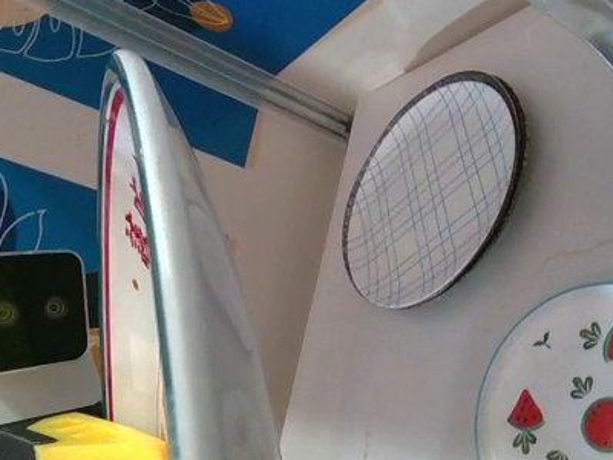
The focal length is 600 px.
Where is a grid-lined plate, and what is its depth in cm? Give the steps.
Pixel: (435, 183)
Opposite edges: (378, 303), (491, 77)
Span in pixels = sqrt((491 - 378)^2 + (303 - 77)^2) = 253 px
Real span: about 25.9 cm
Distance = focal length * real span / span in pixels = 600 * 25.9 / 253 = 61.4 cm
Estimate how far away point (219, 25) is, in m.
0.81
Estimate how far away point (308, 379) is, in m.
0.83
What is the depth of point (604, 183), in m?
0.50
